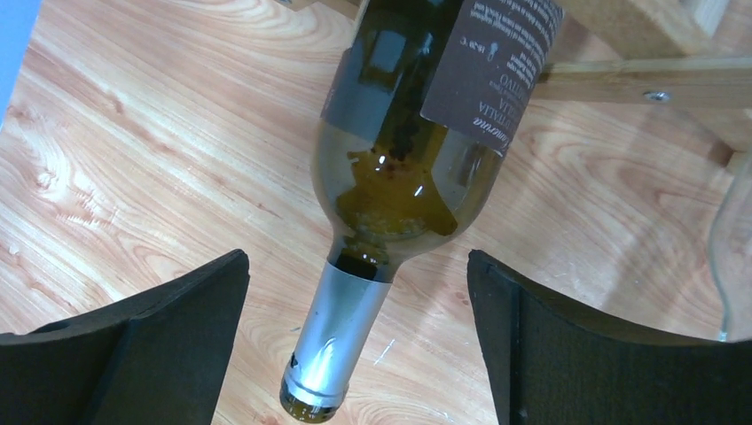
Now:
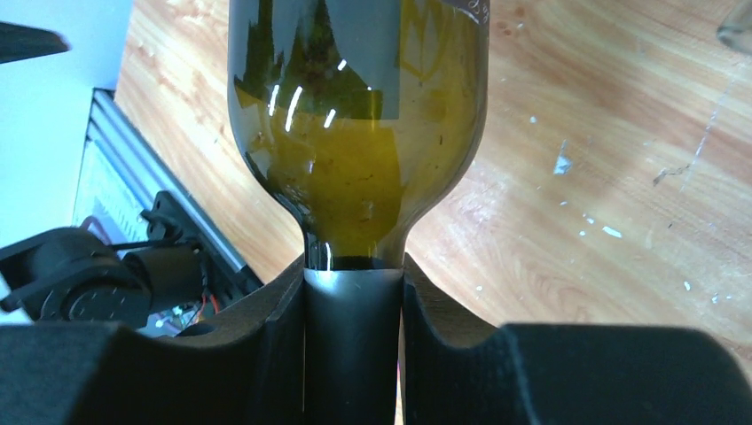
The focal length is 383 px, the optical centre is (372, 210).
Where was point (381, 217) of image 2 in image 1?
moved
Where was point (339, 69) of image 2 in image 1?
moved
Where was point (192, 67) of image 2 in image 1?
[85, 276]
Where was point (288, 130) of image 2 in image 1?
moved
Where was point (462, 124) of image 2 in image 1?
moved
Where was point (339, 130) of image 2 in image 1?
moved
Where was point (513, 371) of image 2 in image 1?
on the gripper
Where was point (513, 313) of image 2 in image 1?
out of view
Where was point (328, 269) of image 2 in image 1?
moved
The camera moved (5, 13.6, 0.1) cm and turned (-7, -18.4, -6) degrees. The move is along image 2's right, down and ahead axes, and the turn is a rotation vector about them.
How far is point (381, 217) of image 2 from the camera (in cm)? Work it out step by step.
Same point in image 1: it moved, so can't triangulate
Depth by eye ≈ 9.6 cm
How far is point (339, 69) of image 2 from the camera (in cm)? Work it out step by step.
Same point in image 1: it moved, so can't triangulate
Depth by eye ≈ 8.1 cm
